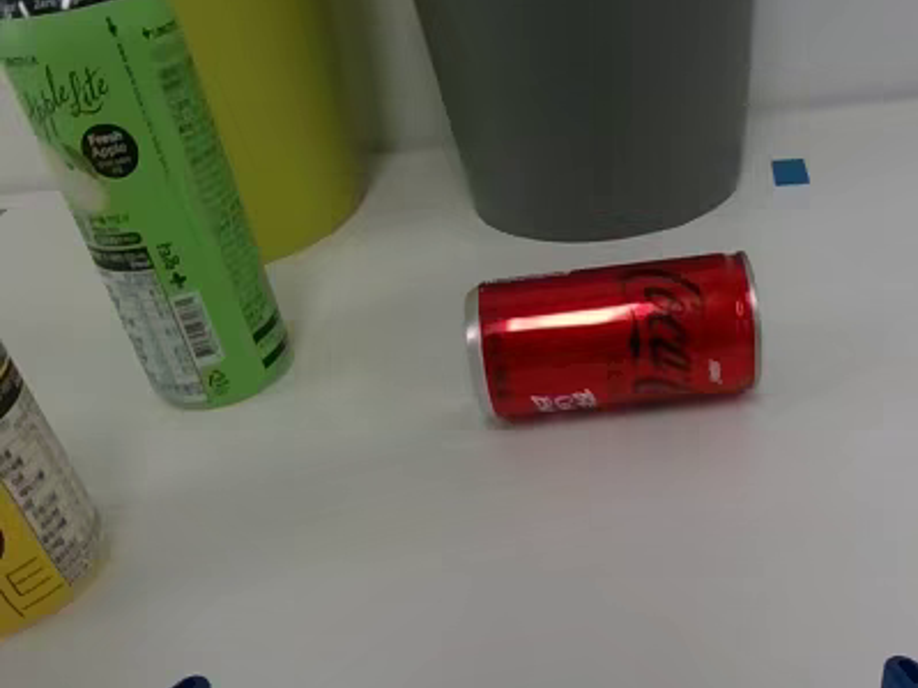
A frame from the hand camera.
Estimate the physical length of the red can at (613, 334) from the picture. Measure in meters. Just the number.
0.100
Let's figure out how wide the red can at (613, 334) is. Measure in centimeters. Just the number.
5.5
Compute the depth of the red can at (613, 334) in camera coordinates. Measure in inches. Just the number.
12.6
